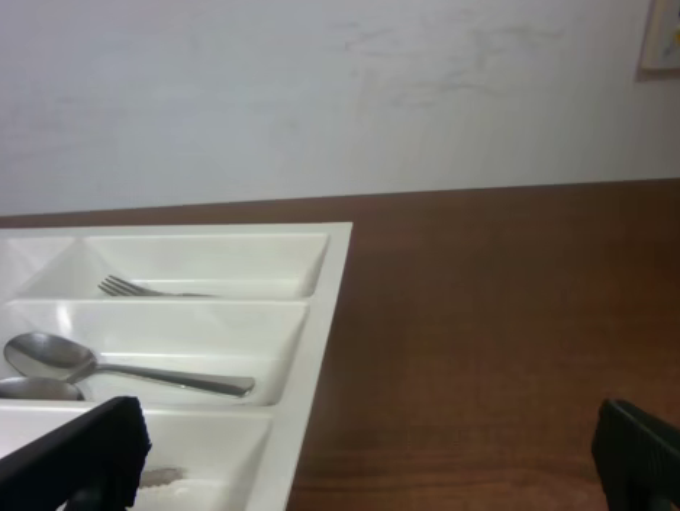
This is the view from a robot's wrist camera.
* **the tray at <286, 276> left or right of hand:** left
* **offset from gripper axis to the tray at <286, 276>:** left: 7.6 centimeters / down: 13.9 centimeters
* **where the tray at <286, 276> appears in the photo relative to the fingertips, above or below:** above
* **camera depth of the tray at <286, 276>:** 44.6 centimeters
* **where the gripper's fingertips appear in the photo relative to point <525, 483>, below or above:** above
